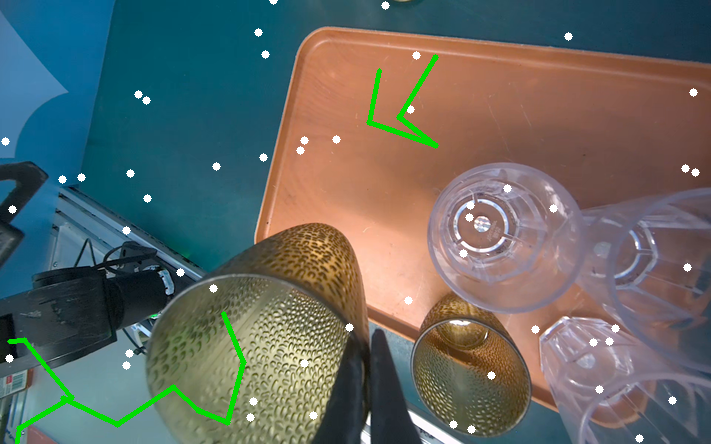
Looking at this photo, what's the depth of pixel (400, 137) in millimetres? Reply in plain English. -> 261mm or so.
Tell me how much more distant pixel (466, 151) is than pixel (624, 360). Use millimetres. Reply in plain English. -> Around 94mm deeper.
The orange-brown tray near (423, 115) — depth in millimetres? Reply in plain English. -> Depth: 253mm.
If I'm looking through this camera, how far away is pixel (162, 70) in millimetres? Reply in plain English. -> Somewhere near 383mm.
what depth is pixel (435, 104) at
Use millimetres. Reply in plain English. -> It's about 250mm away.
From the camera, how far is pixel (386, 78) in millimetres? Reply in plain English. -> 266mm or so.
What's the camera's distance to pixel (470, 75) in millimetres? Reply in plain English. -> It's roughly 239mm from the lens.
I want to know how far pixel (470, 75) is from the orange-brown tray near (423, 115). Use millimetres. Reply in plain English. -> About 54mm.
